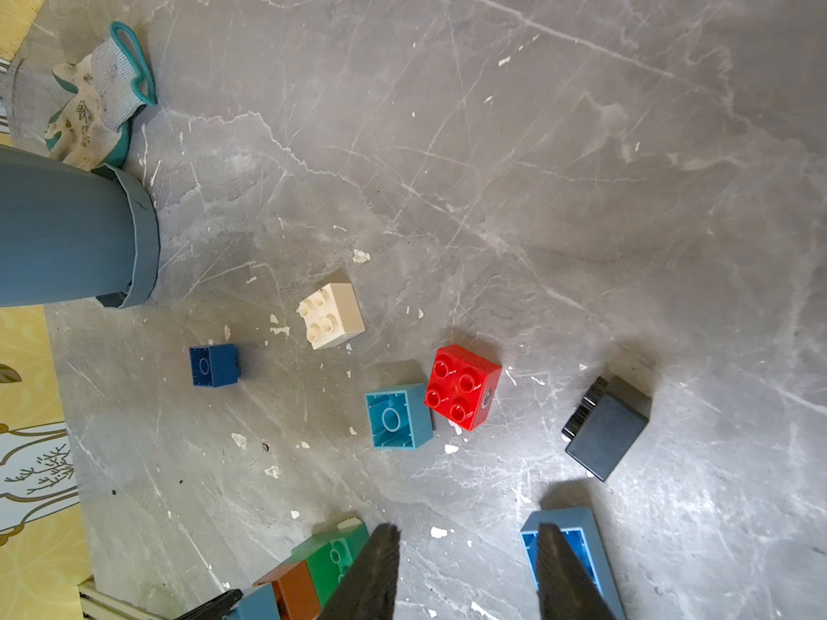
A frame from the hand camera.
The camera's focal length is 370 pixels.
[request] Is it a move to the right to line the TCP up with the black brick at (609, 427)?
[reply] yes
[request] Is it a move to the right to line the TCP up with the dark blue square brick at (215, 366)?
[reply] no
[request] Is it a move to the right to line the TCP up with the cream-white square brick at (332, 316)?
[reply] no
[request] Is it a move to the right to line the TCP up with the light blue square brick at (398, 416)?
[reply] no
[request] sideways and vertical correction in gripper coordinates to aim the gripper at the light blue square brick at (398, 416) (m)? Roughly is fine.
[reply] left by 0.04m, down by 0.05m
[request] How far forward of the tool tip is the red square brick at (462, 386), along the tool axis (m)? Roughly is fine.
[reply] 0.10m
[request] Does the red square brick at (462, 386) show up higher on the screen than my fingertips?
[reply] yes
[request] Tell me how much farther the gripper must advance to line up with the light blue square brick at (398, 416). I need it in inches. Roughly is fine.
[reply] 4in
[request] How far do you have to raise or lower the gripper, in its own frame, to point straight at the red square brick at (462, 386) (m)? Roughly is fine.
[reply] down by 0.02m
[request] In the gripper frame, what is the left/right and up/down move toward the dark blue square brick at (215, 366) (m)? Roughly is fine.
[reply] left by 0.20m, down by 0.07m
